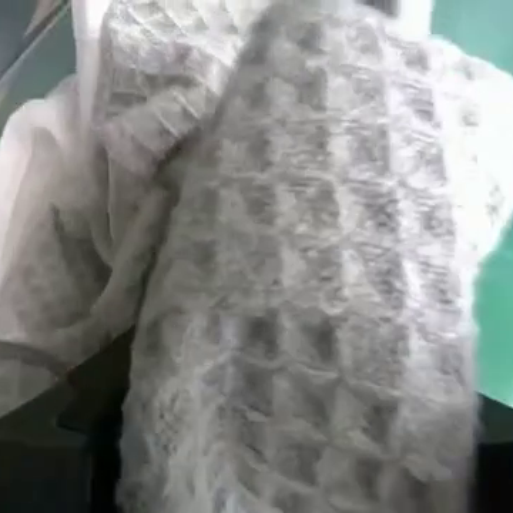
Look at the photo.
Sideways adjustment for the light grey waffle-weave towel at (349, 173)?
Relative to the jaws, the side-to-side position of the light grey waffle-weave towel at (349, 173) is 1.2 centimetres right.
For the light grey waffle-weave towel at (349, 173), give the up-or-down offset from the gripper's boresight in the wrist image.
Viewed through the wrist-mounted camera, the light grey waffle-weave towel at (349, 173) is displaced vertically from the gripper's boresight by 4.3 centimetres up.
